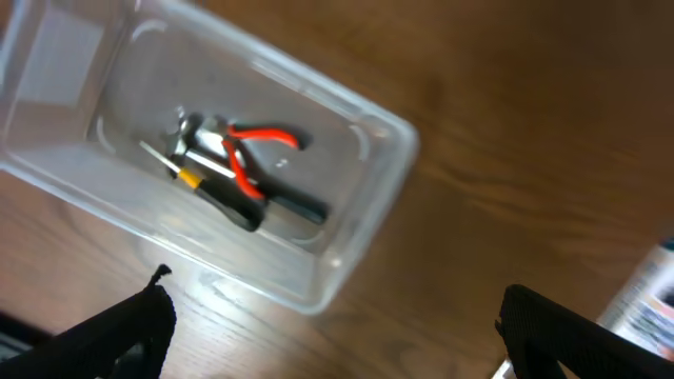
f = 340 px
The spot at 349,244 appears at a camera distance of 0.298 m.
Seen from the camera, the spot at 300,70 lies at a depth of 0.364 m.
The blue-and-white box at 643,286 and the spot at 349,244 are 0.357 m apart.
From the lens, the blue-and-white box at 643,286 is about 0.386 m away.
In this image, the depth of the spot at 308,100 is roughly 0.369 m.
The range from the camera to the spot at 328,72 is 0.365 m.
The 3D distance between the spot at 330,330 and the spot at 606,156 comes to 0.373 m.
